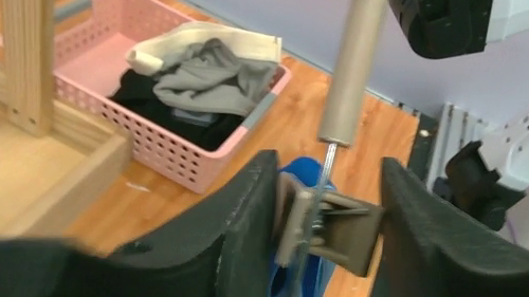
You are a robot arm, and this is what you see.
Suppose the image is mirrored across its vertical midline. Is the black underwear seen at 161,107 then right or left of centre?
right
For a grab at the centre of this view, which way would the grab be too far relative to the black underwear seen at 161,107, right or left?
right
